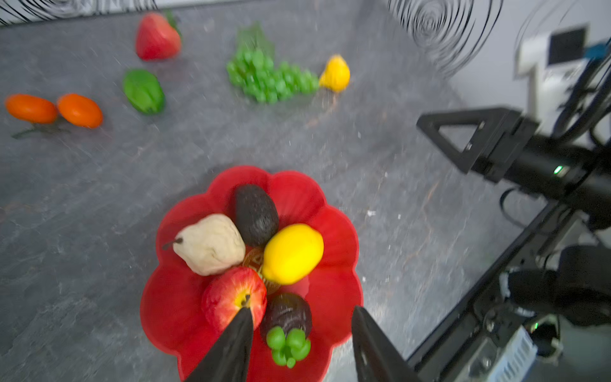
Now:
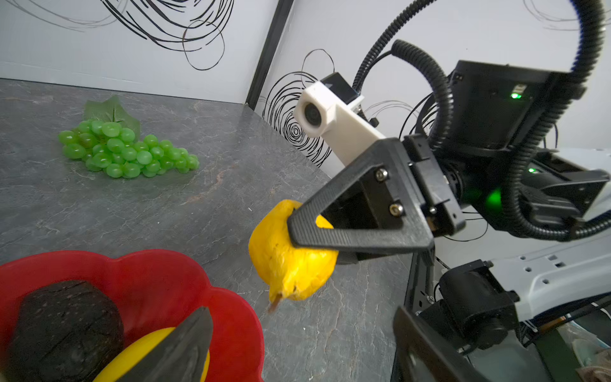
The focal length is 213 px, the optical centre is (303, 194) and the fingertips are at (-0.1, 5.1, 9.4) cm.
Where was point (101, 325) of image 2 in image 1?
[270, 214]
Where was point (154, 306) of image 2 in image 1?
[292, 206]
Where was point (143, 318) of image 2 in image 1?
[285, 212]
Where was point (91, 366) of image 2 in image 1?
[268, 234]
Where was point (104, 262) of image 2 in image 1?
[266, 175]
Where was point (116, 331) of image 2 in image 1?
[276, 219]
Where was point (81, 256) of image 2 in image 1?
[255, 170]
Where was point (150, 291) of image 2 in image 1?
[289, 197]
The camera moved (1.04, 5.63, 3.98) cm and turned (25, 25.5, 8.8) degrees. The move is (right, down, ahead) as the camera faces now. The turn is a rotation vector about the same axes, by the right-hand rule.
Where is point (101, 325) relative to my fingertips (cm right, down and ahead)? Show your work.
In image 1: (270, 214)
Lens distortion: small
With the camera's turn undone = (270, 214) rotated by (-25, -25.5, -8.8) degrees = (153, 354)
Parallax in x = 153 - 101 = 52 px
Pixels from centre = 153 - 303 = -150 px
Depth = (focal length * move right - pixels from centre * move ahead) / parallax = (213 * 1.04 - (-150) * 3.98) / 52 = (221.52 - (-597)) / 52 = 818.52 / 52 = 15.7 cm
Right of the camera: about -14.9 cm
Down from the camera: about 9.0 cm
From the fingertips = (right, down, depth) - fingertips = (-14.9, 9.0, 15.7) - (-0.1, 5.1, 9.4) = (-14.8, 3.9, 6.3) cm
Is that point where the fingertips would close? no
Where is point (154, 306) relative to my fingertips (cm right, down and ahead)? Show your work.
In image 1: (292, 206)
Lens distortion: small
With the camera's turn undone = (292, 206) rotated by (-25, -25.5, -8.8) degrees = (188, 331)
Parallax in x = 188 - 154 = 34 px
Pixels from centre = 188 - 303 = -115 px
Depth = (focal length * move right - pixels from centre * move ahead) / parallax = (213 * 1.04 - (-115) * 3.98) / 34 = (221.52 - (-457.7)) / 34 = 679.22 / 34 = 20.0 cm
Right of the camera: about -14.0 cm
Down from the camera: about 9.8 cm
From the fingertips = (right, down, depth) - fingertips = (-14.0, 9.8, 20.0) - (-0.1, 5.1, 9.4) = (-13.9, 4.7, 10.6) cm
Is that point where the fingertips would close? no
